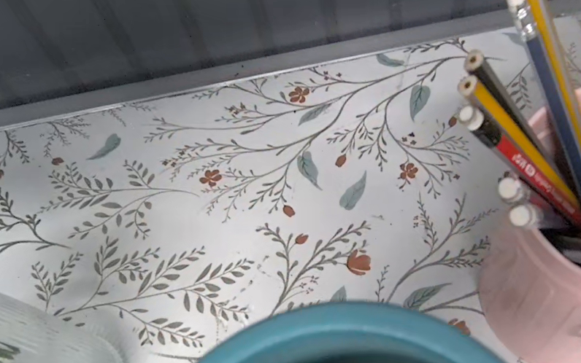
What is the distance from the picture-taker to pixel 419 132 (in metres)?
0.353

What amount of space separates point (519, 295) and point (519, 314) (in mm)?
16

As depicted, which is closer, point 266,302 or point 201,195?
point 266,302

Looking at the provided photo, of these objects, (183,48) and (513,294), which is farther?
(183,48)

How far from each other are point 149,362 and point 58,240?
115 mm

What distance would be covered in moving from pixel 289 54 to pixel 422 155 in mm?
144

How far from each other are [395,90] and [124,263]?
0.744ft

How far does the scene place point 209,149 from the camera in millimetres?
385

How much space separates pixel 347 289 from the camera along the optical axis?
11.91 inches

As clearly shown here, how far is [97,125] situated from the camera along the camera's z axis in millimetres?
419

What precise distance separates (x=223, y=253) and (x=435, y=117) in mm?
177

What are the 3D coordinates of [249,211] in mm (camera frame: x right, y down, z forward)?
(-26, 21, 349)

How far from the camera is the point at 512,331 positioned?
244 mm

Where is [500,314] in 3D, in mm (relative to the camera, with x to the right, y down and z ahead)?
(114, 67, 246)

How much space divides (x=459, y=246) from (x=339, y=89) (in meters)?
0.154

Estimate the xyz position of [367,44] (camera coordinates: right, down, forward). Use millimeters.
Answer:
(65, -103, 410)

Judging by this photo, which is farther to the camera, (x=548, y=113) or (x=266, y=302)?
(x=266, y=302)

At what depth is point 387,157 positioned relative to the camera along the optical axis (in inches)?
13.71

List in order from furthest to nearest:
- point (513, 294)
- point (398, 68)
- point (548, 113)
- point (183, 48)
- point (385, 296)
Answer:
1. point (183, 48)
2. point (398, 68)
3. point (385, 296)
4. point (513, 294)
5. point (548, 113)

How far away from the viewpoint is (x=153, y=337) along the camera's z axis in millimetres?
315

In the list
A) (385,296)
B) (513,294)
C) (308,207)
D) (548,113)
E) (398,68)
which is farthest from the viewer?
(398,68)

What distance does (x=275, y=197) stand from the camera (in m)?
0.350

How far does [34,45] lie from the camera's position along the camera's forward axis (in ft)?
1.382
